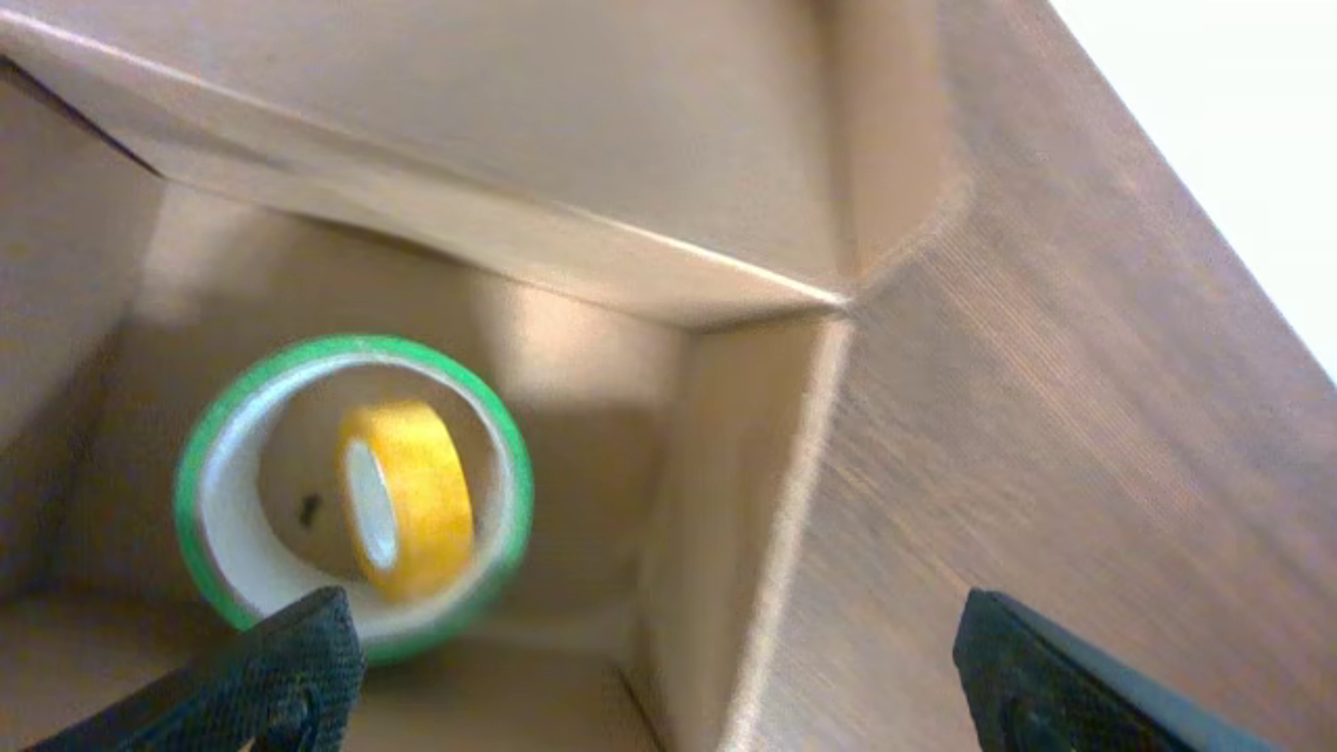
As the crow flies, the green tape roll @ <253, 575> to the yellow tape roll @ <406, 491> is 4.8 cm.
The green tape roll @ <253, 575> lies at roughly 19.3 cm from the camera.
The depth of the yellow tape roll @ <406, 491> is 20.1 cm.
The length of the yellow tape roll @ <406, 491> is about 6.0 cm.
